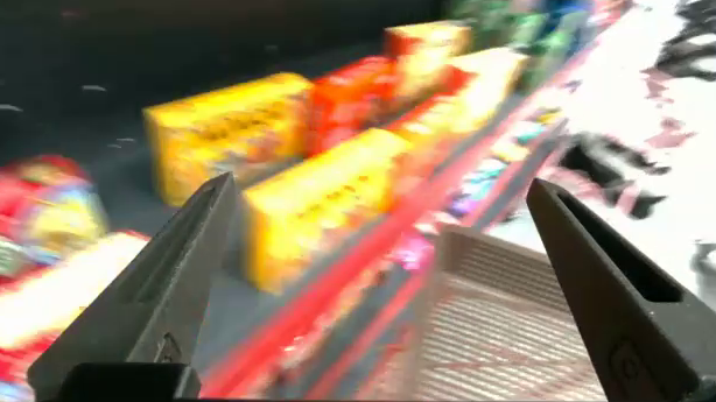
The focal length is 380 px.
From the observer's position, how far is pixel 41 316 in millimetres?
248

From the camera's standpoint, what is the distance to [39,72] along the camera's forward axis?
16.41 inches

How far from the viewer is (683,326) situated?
6.8cm

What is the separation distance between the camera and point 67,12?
40.3 centimetres

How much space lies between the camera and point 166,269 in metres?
0.081

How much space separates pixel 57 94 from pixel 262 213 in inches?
12.63

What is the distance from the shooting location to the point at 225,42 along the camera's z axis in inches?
21.98

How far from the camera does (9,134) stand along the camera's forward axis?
43.0cm

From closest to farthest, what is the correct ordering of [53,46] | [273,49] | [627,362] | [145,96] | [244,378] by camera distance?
[627,362] < [244,378] < [53,46] < [145,96] < [273,49]

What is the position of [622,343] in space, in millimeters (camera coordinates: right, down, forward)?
(53, 29, 77)

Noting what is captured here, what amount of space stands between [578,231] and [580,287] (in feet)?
0.045

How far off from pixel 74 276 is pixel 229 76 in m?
0.416

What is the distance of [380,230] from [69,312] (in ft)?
1.143

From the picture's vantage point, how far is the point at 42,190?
330 millimetres

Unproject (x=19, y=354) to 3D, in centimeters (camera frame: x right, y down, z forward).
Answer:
(-21.4, 9.7, 23.8)

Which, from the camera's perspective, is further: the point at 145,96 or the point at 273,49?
the point at 273,49

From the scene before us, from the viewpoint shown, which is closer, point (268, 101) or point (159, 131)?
point (159, 131)

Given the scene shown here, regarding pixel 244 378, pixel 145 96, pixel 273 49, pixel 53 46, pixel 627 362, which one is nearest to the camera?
pixel 627 362

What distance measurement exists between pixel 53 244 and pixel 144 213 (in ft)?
0.339

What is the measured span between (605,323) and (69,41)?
21.59 inches

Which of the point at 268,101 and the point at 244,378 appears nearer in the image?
the point at 244,378

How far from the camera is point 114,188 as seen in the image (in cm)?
46.8

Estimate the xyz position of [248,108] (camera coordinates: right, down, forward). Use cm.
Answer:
(-14.1, -11.9, 48.6)
